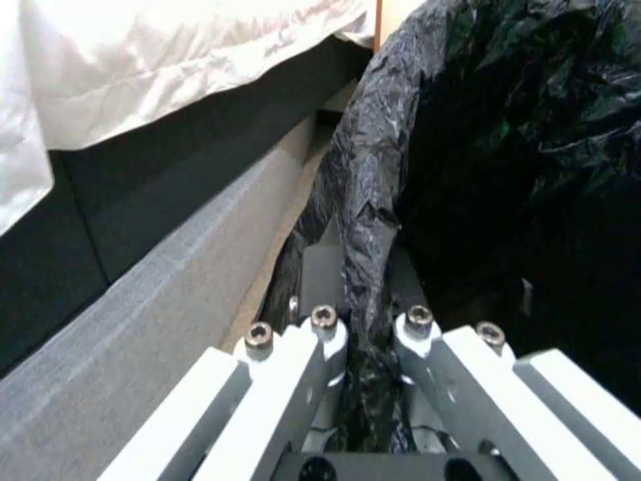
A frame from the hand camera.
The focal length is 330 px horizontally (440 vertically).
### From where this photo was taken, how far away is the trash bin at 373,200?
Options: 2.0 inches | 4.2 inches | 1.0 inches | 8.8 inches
4.2 inches

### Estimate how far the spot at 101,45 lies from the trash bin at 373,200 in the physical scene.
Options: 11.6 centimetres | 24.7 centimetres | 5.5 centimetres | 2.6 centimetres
24.7 centimetres

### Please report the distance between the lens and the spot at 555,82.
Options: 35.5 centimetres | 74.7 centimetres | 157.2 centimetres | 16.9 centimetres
16.9 centimetres

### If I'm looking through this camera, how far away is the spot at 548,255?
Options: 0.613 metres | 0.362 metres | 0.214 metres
0.214 metres

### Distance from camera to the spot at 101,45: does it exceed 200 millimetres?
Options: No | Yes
Yes

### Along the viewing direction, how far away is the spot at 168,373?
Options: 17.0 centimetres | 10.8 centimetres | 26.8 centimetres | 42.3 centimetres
42.3 centimetres

